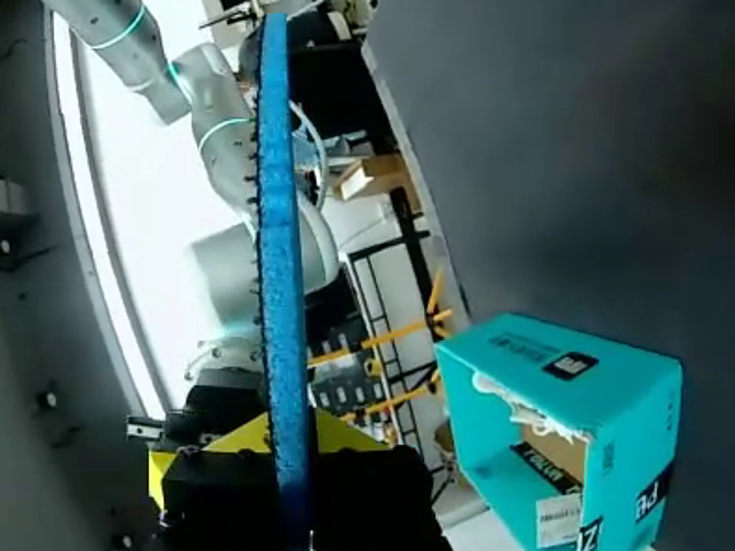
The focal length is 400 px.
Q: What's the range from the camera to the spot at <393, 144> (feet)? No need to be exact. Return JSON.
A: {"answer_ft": 8}
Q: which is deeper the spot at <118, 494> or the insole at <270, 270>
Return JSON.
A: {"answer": "spot at <118, 494>"}
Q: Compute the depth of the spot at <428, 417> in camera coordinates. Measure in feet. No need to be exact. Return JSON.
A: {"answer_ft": 11}
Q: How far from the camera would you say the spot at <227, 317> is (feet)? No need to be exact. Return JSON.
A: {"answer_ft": 1}
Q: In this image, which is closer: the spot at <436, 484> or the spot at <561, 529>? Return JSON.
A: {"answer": "spot at <561, 529>"}
